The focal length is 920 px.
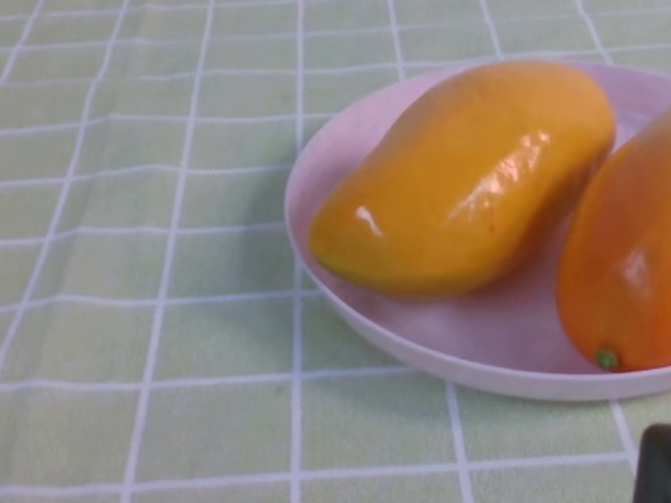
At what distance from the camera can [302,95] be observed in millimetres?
416

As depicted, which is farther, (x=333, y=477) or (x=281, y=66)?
(x=281, y=66)

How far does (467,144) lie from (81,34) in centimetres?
26.8

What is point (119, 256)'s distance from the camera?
1.103ft

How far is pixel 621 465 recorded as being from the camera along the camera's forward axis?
0.249 m

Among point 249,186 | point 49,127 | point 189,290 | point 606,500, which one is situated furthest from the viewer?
point 49,127

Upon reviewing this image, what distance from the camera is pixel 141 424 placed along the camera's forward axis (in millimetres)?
274

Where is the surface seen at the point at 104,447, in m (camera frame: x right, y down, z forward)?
(-0.067, 0.057, 0.268)

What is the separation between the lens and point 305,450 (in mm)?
262

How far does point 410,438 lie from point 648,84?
18.7 centimetres

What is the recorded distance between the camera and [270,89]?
42.2 centimetres

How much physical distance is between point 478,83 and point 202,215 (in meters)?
0.117

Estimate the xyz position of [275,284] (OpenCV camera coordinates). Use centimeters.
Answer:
(-2.1, 1.1, 31.8)

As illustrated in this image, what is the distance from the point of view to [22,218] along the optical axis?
0.358 m

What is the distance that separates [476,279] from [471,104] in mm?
56

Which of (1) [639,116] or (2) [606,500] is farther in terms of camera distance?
(1) [639,116]

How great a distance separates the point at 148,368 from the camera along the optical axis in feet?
0.957

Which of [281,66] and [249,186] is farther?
[281,66]

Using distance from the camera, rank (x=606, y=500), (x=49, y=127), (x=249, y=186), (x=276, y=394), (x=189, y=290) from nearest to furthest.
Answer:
(x=606, y=500), (x=276, y=394), (x=189, y=290), (x=249, y=186), (x=49, y=127)

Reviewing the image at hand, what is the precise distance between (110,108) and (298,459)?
21.8 cm

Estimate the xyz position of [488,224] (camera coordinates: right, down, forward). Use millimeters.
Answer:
(46, -8, 275)

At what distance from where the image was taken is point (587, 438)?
25.7 cm

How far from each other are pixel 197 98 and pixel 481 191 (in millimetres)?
186
